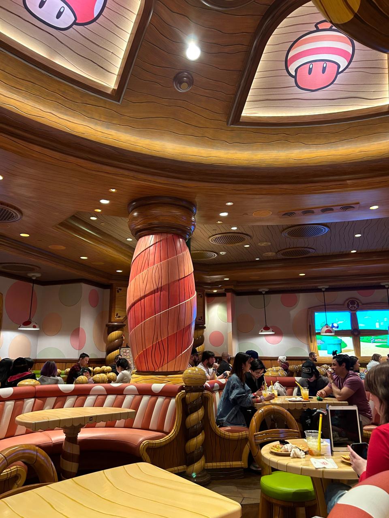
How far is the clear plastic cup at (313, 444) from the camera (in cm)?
212.3
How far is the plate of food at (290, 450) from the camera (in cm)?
215.2
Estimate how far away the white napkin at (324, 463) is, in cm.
191.3
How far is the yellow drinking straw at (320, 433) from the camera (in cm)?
210.2
